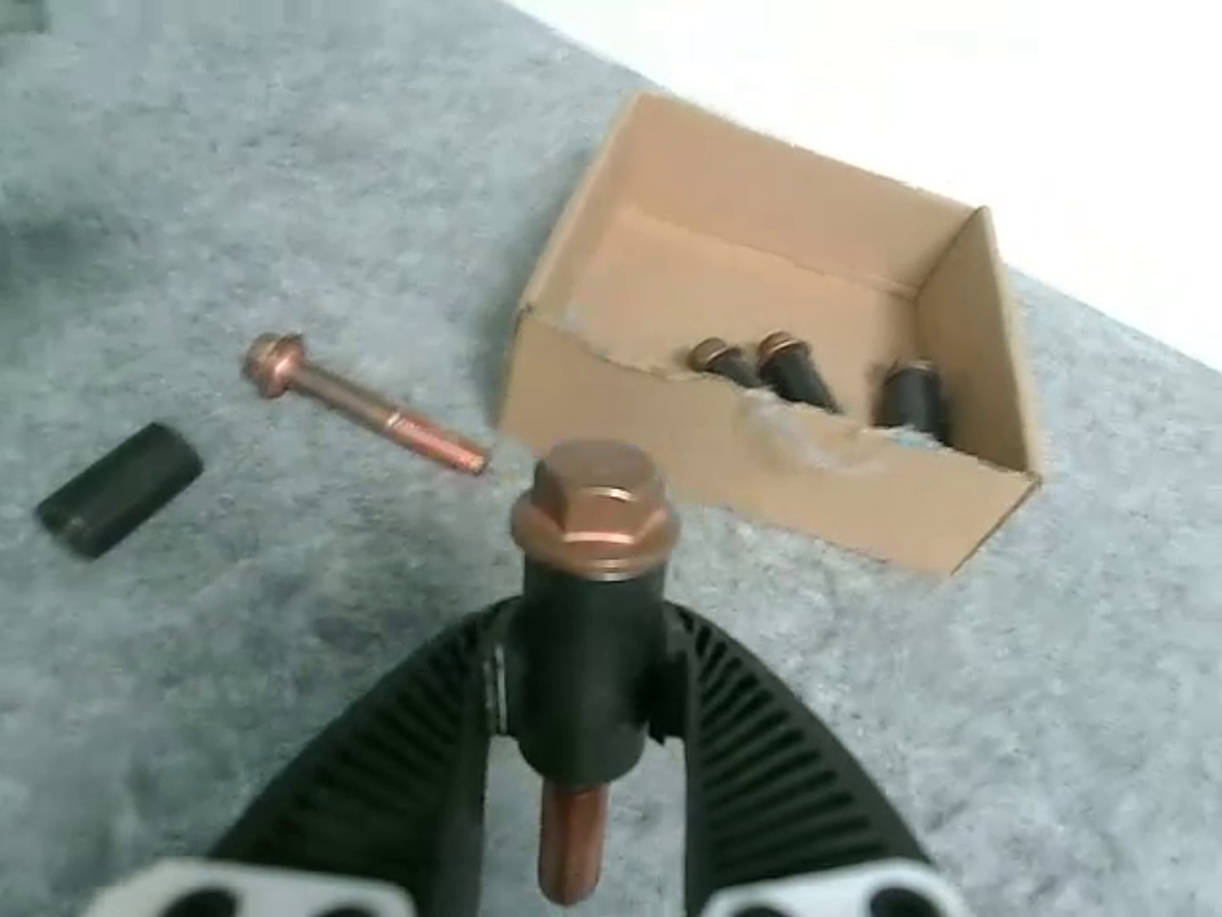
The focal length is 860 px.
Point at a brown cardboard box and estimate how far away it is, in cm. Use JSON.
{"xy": [701, 228], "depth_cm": 36.6}
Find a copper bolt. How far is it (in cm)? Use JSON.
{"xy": [569, 812], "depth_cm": 12.6}
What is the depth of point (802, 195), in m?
0.349
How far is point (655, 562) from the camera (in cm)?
10.6
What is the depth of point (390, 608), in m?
0.215
